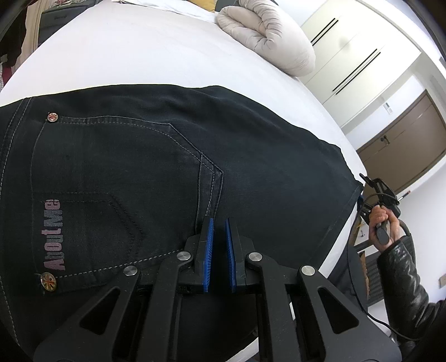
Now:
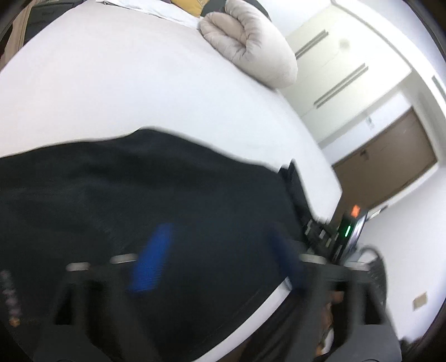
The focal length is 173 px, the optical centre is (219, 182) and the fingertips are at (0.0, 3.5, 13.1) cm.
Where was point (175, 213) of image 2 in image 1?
[254, 153]
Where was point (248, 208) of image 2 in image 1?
[304, 161]
